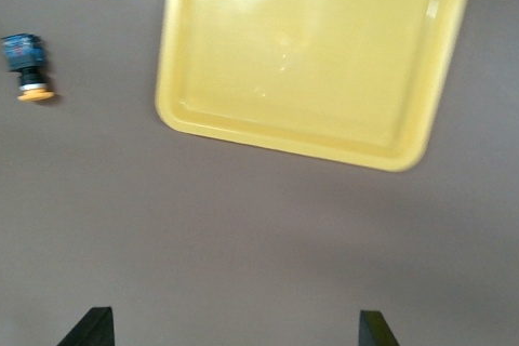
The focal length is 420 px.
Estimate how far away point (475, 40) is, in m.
0.50
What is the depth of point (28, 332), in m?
0.64
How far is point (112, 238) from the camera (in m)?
0.59
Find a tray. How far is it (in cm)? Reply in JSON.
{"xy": [311, 27], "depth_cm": 50.7}
